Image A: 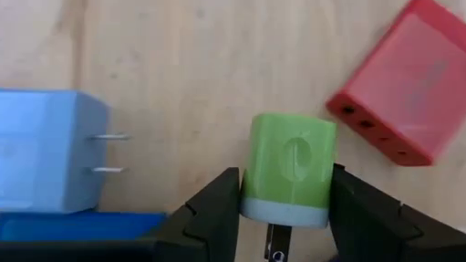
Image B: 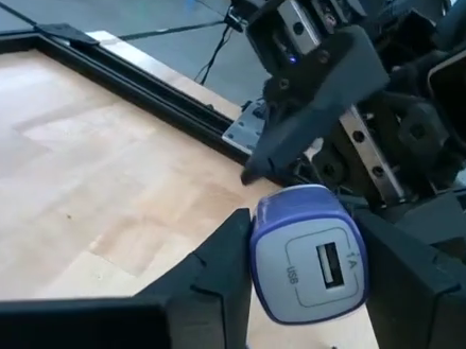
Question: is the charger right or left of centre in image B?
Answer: Right.

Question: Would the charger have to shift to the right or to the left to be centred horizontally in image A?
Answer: Right.

